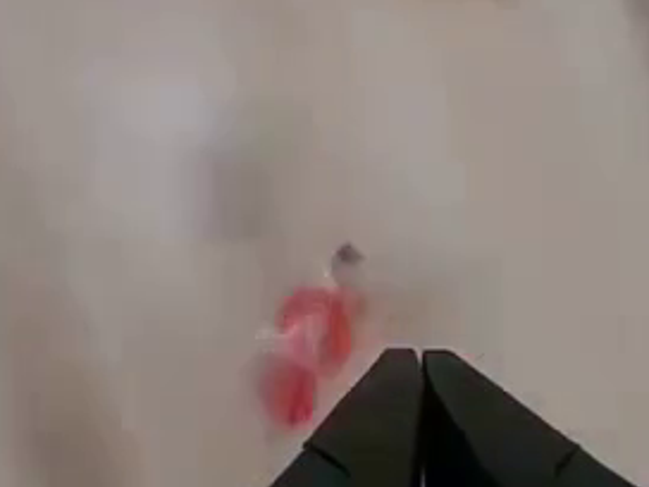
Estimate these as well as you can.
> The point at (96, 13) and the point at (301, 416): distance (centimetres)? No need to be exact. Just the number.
14
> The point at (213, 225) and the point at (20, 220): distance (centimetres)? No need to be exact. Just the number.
6
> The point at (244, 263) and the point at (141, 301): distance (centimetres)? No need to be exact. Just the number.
3
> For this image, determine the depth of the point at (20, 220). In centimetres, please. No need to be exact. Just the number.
23
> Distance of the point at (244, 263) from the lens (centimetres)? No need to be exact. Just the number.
23
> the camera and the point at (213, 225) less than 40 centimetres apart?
yes
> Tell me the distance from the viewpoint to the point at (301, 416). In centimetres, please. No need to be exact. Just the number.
23
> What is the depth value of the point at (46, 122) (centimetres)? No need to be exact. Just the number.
23
